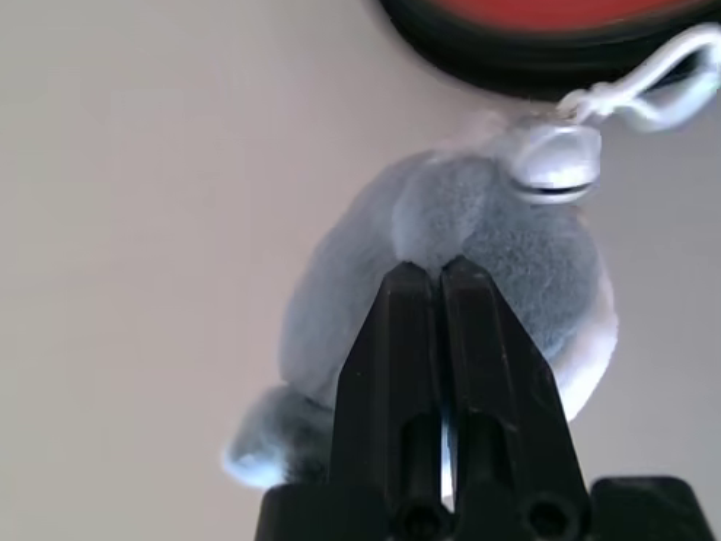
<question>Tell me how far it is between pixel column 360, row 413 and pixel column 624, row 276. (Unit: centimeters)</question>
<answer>Around 13.1 centimeters.</answer>
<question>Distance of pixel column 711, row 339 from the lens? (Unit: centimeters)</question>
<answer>Estimated at 16.7 centimeters.</answer>
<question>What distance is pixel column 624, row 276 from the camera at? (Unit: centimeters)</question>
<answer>Depth: 18.0 centimeters.</answer>
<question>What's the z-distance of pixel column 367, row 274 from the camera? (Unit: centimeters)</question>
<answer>I'd say 12.9 centimeters.</answer>
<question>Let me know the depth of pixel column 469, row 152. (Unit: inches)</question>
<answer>About 5.2 inches from the camera.</answer>
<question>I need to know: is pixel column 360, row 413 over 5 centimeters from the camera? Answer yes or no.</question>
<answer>yes</answer>
